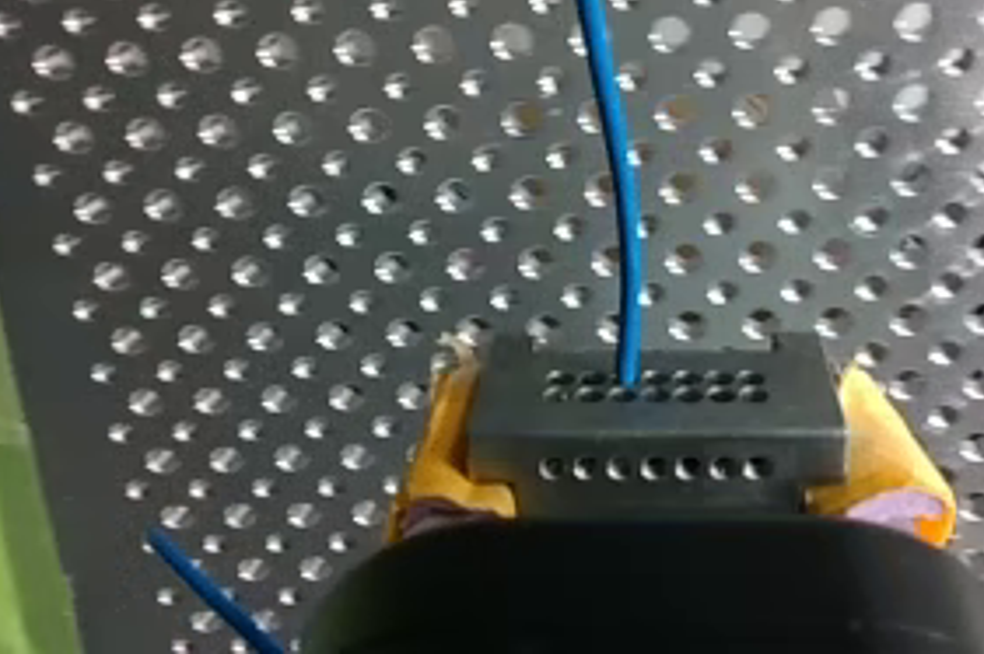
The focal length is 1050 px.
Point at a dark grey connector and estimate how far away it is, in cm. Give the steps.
Location: (656, 407)
Edge pixels: (467, 432), (841, 423)
Size in pixels = √((841 − 467)² + (432 − 423)²) = 374 px
Actual size ≈ 4.1 cm
Depth = focal length × actual size / size in pixels = 1050 × 4.1 / 374 = 11.5 cm
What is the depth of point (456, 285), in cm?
29.1
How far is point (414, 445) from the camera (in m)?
0.312
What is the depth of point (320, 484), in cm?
31.9
